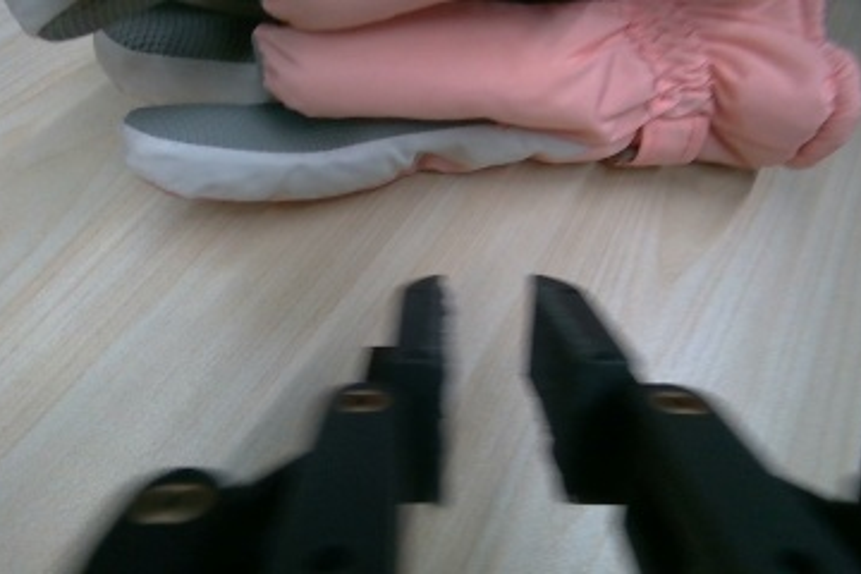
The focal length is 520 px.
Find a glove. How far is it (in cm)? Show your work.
Position in the image: (558, 82)
Edges: (195, 103), (857, 76)
Size in the image = sqrt((857 - 195)**2 + (103 - 76)**2) = 663 px
True size ~ 18.0 cm
Distance from the camera = focal length * true size / size in the image = 520 * 18.0 / 663 = 14.1 cm
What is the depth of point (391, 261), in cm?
15.3
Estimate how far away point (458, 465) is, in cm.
13.1
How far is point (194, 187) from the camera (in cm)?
13.1
